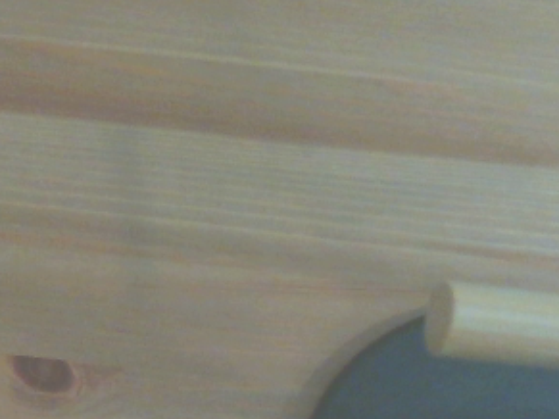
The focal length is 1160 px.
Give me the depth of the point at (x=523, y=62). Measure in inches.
About 21 inches
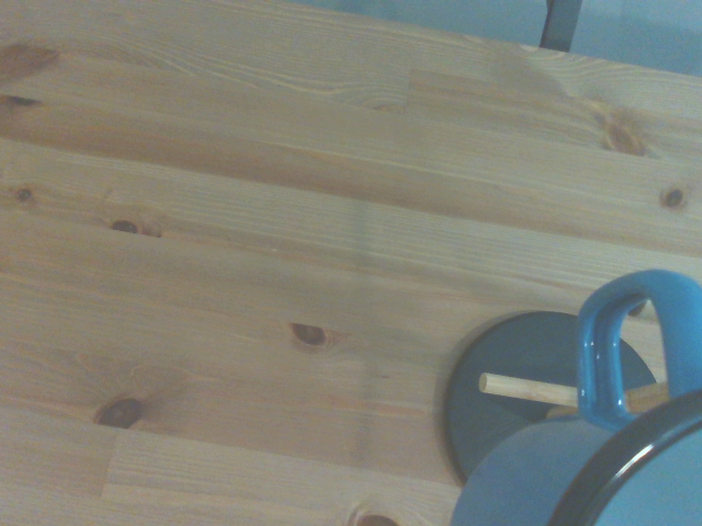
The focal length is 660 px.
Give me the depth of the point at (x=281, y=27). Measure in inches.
About 22 inches
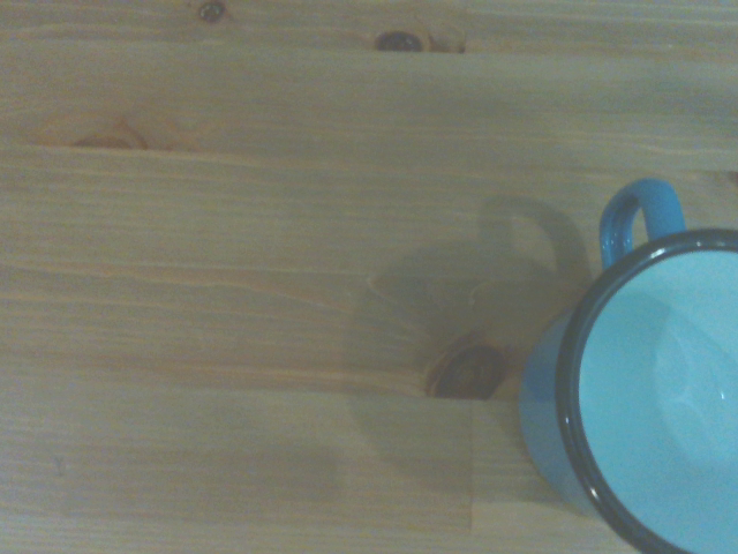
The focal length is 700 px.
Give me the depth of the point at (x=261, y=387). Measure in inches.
About 10 inches
